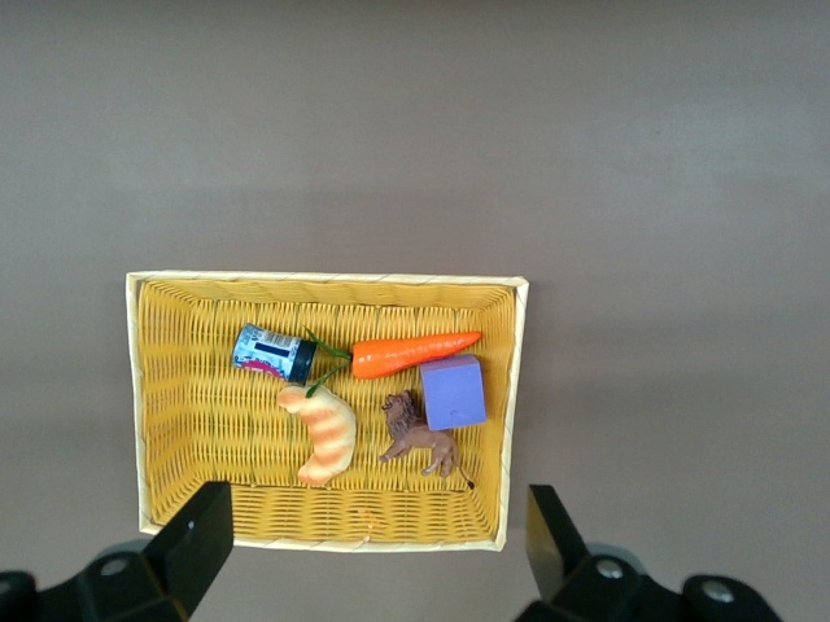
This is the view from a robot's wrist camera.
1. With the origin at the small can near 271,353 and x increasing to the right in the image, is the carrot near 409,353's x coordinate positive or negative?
positive
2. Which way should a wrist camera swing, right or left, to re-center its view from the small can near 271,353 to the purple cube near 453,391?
right
